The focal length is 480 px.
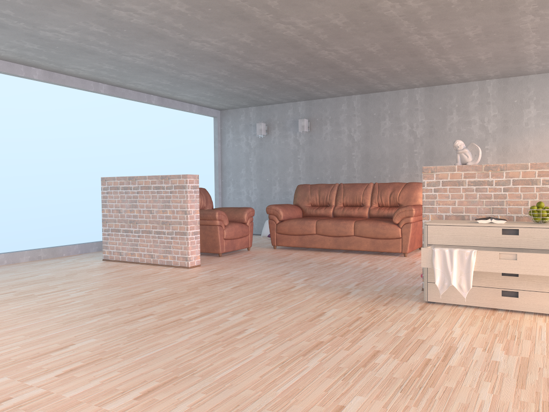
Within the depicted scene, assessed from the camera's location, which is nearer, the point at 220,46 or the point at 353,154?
the point at 220,46

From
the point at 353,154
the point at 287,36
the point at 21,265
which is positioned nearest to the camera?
the point at 287,36

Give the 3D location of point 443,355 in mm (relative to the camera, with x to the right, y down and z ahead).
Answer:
(883, 780, 2483)

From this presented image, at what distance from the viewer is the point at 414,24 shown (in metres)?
4.64

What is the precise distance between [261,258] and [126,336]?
325 cm

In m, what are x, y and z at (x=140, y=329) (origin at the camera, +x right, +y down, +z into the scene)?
(-0.85, 0.78, 3.01)

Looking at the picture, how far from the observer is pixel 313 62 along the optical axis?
5987 mm

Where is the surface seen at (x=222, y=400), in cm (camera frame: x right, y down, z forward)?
(-22, 81, 198)

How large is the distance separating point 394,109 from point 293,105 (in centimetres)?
188

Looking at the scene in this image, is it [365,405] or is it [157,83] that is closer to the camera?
[365,405]

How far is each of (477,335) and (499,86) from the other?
5329 mm

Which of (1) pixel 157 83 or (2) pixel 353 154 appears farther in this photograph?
(2) pixel 353 154

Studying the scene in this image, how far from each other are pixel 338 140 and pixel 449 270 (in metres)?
5.25

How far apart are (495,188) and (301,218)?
351 centimetres

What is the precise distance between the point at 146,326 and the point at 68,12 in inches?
115

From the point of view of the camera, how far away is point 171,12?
425 cm

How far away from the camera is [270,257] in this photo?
243 inches

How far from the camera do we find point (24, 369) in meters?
2.35

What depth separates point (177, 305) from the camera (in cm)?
363

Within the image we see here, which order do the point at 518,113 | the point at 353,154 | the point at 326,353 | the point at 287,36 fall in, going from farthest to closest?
1. the point at 353,154
2. the point at 518,113
3. the point at 287,36
4. the point at 326,353

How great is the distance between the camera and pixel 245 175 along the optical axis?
928 cm

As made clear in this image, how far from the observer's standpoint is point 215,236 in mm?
6194

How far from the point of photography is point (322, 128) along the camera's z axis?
8.43 meters
